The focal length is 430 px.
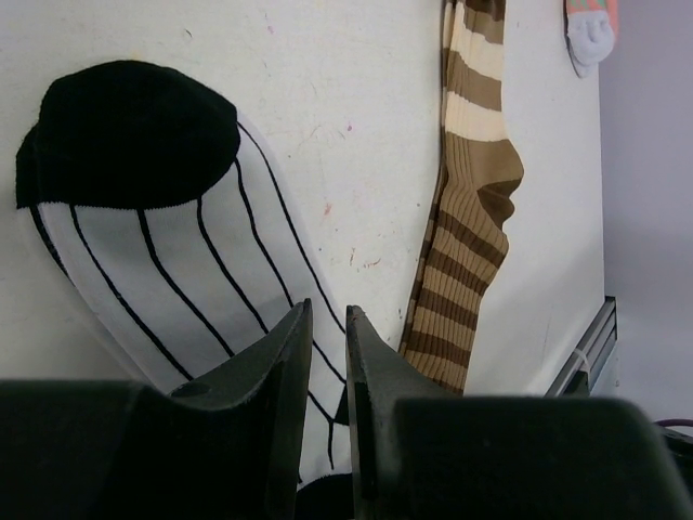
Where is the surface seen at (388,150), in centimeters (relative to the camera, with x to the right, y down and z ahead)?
(2.3, -5.9, 22.3)

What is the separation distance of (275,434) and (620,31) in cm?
64.8

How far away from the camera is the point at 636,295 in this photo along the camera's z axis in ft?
1.990

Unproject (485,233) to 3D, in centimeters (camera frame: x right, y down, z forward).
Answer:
(9.4, -2.0, 28.2)

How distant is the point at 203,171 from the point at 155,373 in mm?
67

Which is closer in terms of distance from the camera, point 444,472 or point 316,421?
point 444,472

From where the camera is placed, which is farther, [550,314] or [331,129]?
[550,314]

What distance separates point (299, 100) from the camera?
177mm

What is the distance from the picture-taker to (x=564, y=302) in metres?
0.461

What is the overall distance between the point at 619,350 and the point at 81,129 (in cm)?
75.5

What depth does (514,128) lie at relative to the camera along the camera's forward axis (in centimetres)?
34.2

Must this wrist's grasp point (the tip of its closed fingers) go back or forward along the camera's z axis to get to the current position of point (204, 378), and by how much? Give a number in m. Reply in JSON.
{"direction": "back", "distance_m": 0.068}

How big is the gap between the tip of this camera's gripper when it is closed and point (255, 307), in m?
0.033

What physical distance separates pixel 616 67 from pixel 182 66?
1.925ft

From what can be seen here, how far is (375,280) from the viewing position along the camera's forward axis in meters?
0.220

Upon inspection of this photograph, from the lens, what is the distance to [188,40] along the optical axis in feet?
0.464

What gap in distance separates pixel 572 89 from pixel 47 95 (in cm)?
48.5

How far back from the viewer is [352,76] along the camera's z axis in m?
0.200

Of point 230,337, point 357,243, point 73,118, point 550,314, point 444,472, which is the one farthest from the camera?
point 550,314

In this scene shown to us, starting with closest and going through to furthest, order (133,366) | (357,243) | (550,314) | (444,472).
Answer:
(444,472) < (133,366) < (357,243) < (550,314)

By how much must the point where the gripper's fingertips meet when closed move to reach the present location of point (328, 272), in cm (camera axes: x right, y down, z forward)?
(-0.2, -1.3, 4.6)

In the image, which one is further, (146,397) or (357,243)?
(357,243)

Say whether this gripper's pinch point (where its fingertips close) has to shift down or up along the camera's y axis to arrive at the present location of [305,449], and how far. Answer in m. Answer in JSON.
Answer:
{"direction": "down", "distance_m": 0.061}

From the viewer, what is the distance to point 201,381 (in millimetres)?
79

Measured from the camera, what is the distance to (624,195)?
570 millimetres

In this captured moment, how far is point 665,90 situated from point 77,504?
66.7 cm

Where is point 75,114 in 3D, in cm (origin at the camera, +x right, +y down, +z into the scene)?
(-6.7, -3.7, 10.4)
